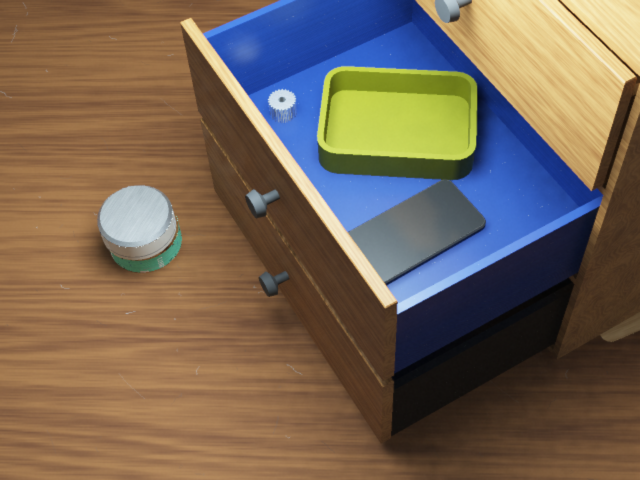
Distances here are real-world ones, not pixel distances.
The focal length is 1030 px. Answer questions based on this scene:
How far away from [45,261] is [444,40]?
52.5 cm

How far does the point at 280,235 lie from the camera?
3.409 ft

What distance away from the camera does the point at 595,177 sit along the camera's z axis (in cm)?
84.7

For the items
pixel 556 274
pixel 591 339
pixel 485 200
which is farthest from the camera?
pixel 591 339

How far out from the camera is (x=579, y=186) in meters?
1.010

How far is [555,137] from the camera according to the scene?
0.876 metres

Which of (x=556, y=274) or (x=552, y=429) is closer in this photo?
(x=556, y=274)

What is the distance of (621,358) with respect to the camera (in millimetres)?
1107

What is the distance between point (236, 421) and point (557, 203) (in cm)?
40.2

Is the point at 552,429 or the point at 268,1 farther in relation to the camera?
the point at 268,1

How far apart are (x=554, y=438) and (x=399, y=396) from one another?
18.9 centimetres

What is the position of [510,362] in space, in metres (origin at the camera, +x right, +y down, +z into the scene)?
(0.201, 0.129, 1.081)

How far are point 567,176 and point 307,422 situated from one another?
0.368 metres

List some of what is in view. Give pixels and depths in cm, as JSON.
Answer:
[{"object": "can", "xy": [137, 222], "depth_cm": 114.4}, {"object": "gear", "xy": [282, 106], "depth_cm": 108.9}]

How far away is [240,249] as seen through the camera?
1203 millimetres

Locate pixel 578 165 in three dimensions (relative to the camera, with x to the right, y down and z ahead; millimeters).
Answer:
(217, -63, 862)

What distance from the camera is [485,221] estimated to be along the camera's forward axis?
39.95 inches

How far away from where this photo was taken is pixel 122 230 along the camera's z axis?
1.139 metres
